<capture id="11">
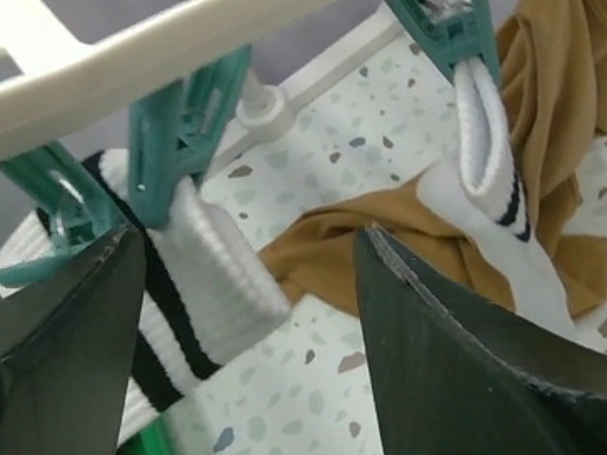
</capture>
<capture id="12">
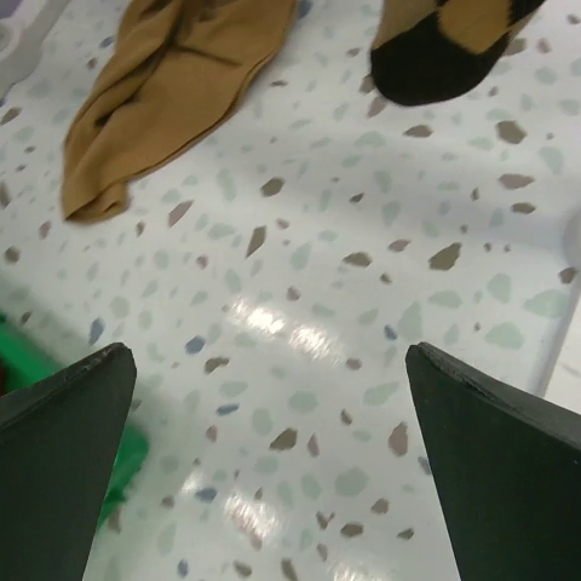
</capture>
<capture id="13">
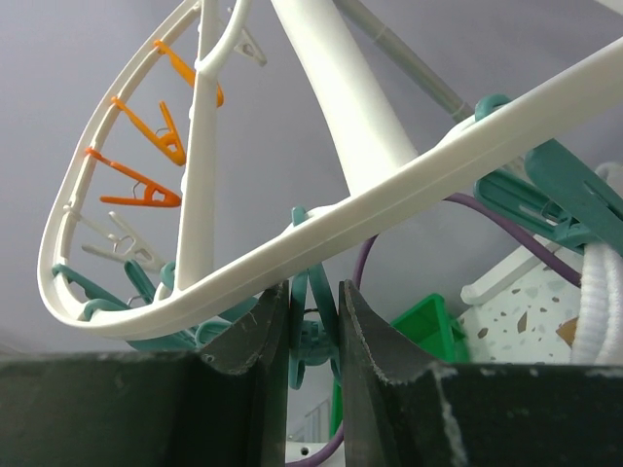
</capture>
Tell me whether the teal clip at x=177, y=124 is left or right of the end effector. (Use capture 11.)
Left.
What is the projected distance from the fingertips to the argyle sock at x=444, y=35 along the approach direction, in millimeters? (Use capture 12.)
~149 mm.
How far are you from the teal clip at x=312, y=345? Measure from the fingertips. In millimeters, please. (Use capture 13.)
~25 mm.
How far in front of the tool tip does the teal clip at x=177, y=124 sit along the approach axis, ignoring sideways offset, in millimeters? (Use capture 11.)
~20 mm.
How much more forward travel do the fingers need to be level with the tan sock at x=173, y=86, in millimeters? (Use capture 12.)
~324 mm.
